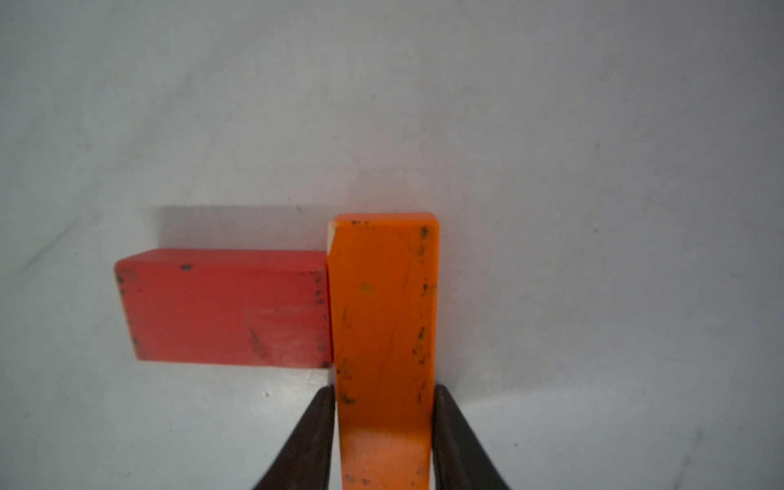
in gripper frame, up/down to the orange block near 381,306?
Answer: A correction of 4.3 cm up.
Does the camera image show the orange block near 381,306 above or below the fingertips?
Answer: The orange block near 381,306 appears above the fingertips in the camera image.
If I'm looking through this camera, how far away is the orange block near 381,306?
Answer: 7.1 cm from the camera.
